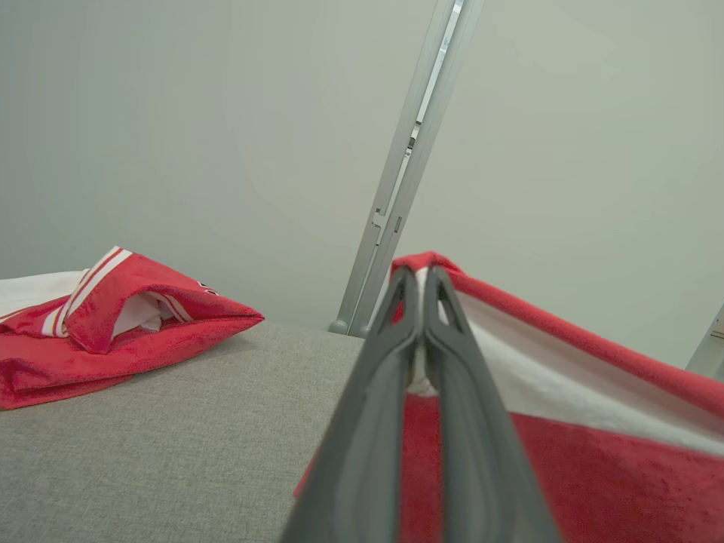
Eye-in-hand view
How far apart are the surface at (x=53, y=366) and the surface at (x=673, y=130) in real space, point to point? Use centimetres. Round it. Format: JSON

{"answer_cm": 113}

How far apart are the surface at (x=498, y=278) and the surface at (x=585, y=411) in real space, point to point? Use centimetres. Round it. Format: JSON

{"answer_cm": 77}

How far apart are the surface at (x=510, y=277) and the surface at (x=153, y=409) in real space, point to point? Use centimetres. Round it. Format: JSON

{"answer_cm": 74}

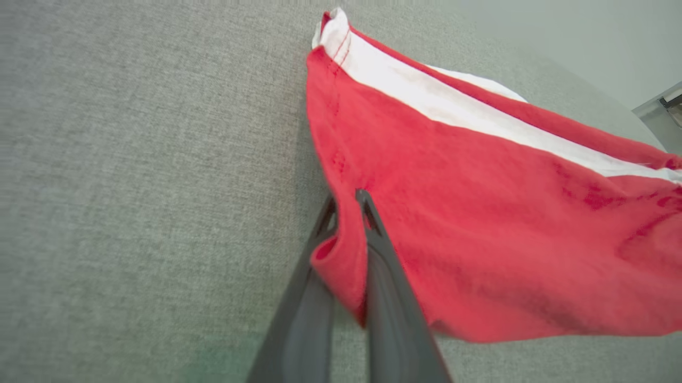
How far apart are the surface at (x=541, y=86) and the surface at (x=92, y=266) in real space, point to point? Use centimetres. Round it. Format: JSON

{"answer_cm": 37}

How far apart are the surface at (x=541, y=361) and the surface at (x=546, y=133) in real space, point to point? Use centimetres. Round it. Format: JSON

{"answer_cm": 16}

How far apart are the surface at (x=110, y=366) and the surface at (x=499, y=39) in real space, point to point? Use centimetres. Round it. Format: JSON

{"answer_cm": 41}

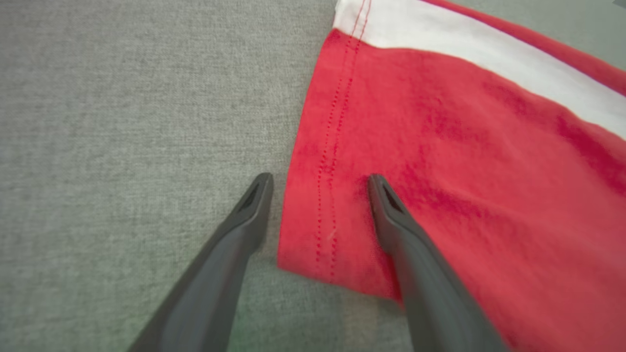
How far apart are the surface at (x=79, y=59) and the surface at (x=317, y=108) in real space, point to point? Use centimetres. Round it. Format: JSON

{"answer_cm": 10}

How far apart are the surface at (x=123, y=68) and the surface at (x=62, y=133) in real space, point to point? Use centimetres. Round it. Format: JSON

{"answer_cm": 4}

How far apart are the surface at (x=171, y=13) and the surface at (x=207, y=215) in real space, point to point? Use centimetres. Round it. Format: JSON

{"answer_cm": 10}

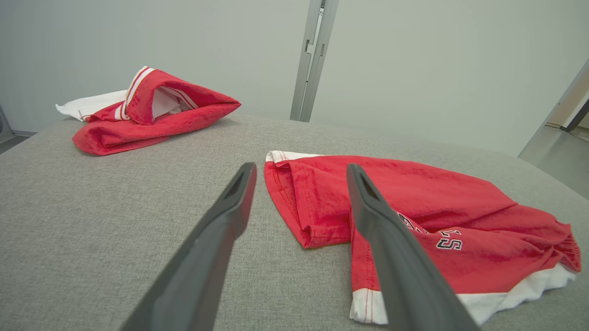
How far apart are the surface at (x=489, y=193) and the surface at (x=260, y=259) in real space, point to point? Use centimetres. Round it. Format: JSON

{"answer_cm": 27}

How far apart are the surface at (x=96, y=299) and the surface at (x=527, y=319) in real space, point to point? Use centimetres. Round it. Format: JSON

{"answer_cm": 37}

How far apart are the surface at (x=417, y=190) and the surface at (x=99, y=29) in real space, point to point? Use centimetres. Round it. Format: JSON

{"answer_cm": 88}

